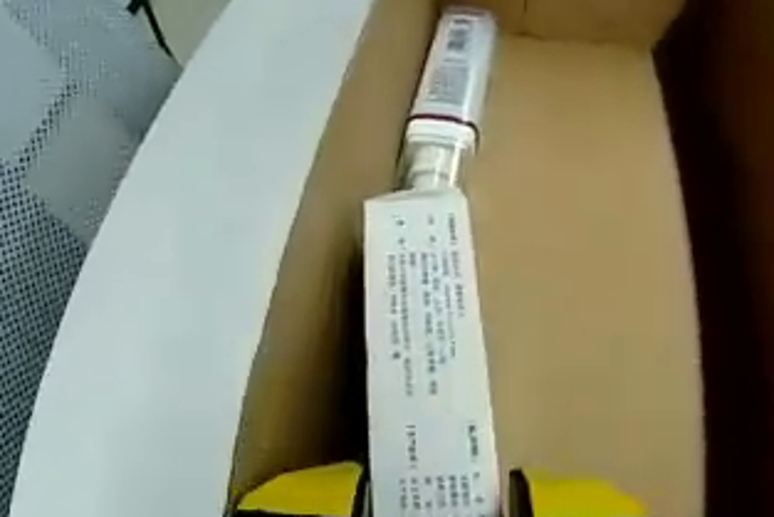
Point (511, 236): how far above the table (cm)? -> 0.0 cm
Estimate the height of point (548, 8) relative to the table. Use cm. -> 2.5 cm
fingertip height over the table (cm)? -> 4.0 cm
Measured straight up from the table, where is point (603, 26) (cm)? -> 1.8 cm
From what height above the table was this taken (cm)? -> 17.7 cm
